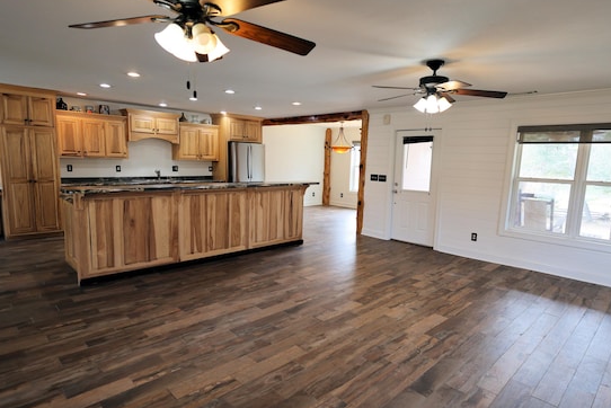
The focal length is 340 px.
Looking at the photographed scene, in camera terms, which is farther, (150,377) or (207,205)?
(207,205)

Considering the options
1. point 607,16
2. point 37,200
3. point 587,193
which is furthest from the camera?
point 37,200

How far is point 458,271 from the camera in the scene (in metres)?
4.63

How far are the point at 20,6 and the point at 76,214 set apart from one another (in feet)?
6.56

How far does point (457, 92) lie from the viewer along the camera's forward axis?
347 cm

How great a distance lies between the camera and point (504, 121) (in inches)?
192

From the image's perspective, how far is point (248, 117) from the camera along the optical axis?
806 centimetres

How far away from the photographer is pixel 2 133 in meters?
5.24

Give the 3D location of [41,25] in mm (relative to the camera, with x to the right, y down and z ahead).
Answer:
(-2043, -1381, 2672)

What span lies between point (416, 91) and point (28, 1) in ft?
10.6

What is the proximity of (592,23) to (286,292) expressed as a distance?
3.32 meters

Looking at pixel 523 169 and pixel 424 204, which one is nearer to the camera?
pixel 523 169

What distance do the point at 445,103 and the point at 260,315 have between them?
108 inches

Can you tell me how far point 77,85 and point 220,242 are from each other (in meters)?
3.05

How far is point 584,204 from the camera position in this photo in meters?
4.41

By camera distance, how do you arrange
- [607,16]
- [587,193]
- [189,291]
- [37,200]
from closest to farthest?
1. [607,16]
2. [189,291]
3. [587,193]
4. [37,200]

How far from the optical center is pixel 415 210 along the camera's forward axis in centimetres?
602

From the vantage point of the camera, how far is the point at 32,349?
8.12 ft

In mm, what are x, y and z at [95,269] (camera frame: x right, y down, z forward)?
(-2307, 725, 3768)

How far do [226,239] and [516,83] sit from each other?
416cm

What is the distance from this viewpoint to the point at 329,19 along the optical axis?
2.40 m

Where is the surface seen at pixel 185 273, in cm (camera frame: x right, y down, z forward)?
(-148, 86, 423)

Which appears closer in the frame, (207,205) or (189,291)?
(189,291)
